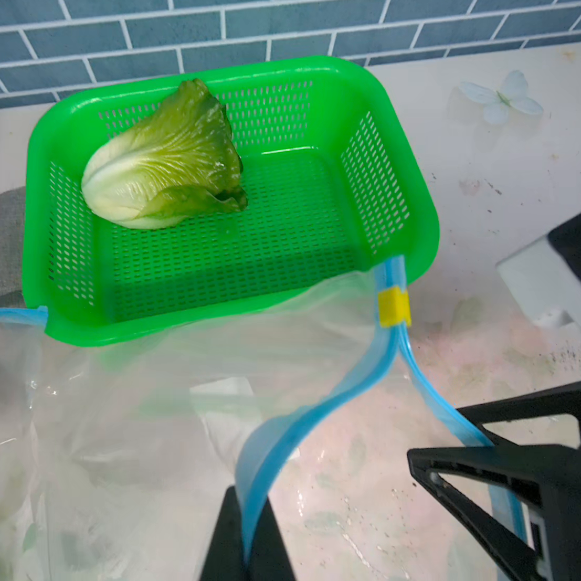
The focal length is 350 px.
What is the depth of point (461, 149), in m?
0.477
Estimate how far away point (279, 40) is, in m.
0.478
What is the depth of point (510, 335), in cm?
38.9
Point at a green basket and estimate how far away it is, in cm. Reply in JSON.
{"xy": [342, 210], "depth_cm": 42.7}
